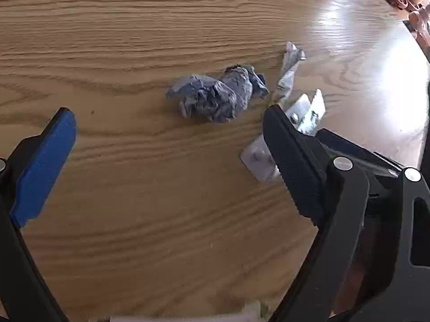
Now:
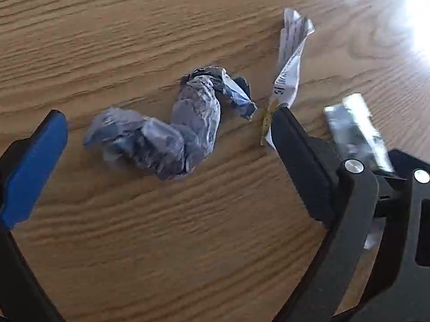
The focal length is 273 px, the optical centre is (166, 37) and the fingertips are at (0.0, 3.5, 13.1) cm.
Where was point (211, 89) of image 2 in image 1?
[247, 75]
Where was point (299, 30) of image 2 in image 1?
[296, 56]
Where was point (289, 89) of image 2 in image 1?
[286, 88]
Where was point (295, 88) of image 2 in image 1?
[289, 90]
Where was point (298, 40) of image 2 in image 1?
[294, 62]
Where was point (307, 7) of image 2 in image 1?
[299, 44]
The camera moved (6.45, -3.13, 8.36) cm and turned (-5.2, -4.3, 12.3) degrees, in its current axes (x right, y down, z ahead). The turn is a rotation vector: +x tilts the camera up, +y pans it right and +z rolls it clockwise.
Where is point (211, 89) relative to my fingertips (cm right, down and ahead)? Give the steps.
Same point in image 1: (247, 75)
Lens distortion: small
With the camera's turn undone = (247, 75) rotated by (5.2, 4.3, -12.3) degrees = (273, 30)
Shift in x = 273 - 211 = 62 px
Pixels from centre = 273 - 166 = 107 px
Depth = (focal length · move right - pixels from centre · move ahead) / shift = (273 · 6.45 - 107 · 8.36) / 62 = (1760.85 - 894.52) / 62 = 866.33 / 62 = 14.0 cm
Right of the camera = (x - centre x) · depth / focal length = (211 - 166) · 14.0 / 273 = 2.3 cm
Down from the camera = (y - centre y) · depth / focal length = (89 - 37) · 14.0 / 273 = 2.7 cm
From the fingertips = (right, down, depth) - fingertips = (2.3, 2.7, 14.0) - (0.0, 3.5, 13.1) = (2.3, -0.8, 0.9) cm
Between the fingers? maybe
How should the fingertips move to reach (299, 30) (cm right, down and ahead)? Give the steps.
Same point in image 1: (296, 56)
Lens distortion: large, but it has little effect on this depth
With the camera's turn undone = (296, 56) rotated by (5.2, 4.3, -12.3) degrees = (321, 0)
Shift in y = 0 - 30 = -30 px
Pixels from centre = 0 - 37 = -37 px
Depth = (focal length · move down - pixels from centre · move ahead) / shift = (273 · (-3.13) - (-37) · 8.36) / (-30) = (-854.49 - (-309.32)) / (-30) = -545.17 / (-30) = 18.2 cm
Right of the camera ≈ 9.7 cm
Down from the camera ≈ -0.5 cm
From the fingertips = (right, down, depth) - fingertips = (9.7, -0.5, 18.2) - (0.0, 3.5, 13.1) = (9.7, -4.0, 5.1) cm
Between the fingers? no
